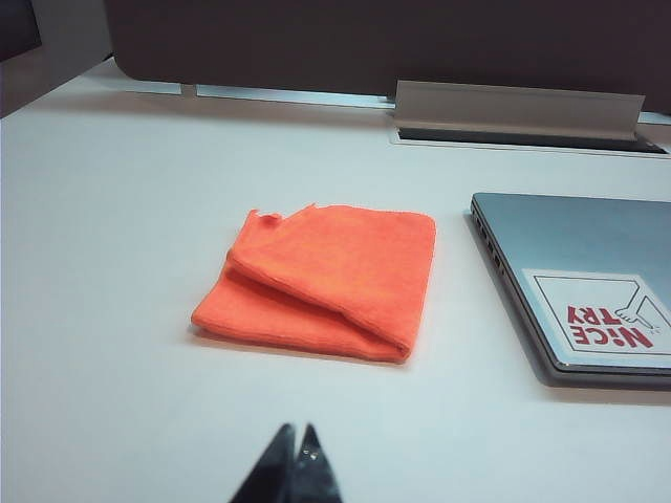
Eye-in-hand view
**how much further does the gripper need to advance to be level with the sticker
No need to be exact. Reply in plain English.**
The sticker is 20cm ahead.

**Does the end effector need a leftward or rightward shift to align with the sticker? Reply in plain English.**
I'd say right.

